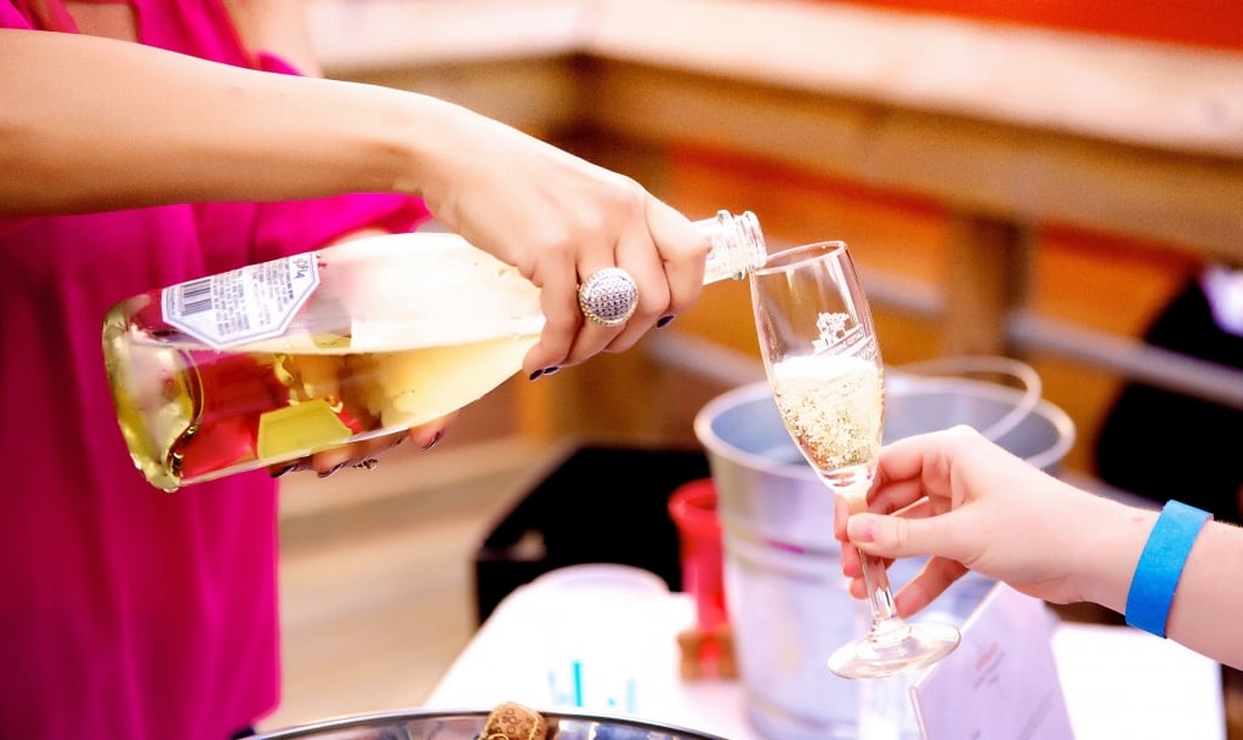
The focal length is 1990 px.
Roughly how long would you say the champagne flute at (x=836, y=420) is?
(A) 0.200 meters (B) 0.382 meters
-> (A) 0.200 meters
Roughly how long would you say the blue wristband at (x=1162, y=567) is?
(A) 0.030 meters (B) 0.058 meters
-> (B) 0.058 meters
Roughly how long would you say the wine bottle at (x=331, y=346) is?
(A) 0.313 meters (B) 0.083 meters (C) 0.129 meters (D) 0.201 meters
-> (A) 0.313 meters
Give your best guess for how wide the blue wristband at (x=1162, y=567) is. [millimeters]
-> 19 millimeters.
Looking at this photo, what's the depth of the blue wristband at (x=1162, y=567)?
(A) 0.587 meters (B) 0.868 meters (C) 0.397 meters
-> (B) 0.868 meters
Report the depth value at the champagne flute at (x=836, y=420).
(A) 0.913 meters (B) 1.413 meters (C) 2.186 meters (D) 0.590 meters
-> (A) 0.913 meters
